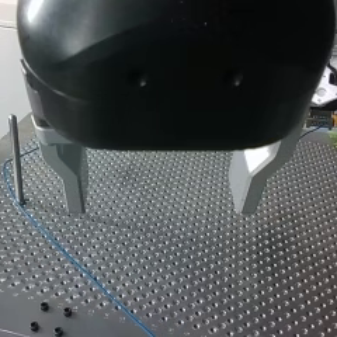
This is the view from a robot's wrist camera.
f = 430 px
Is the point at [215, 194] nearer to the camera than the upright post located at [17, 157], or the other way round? the upright post located at [17, 157]
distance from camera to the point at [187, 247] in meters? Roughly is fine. approx. 0.64 meters
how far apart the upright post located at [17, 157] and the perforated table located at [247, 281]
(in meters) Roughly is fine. approx. 0.39 meters
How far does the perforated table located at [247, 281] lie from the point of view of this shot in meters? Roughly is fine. approx. 0.60 meters
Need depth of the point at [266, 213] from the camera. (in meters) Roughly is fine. approx. 0.75 meters
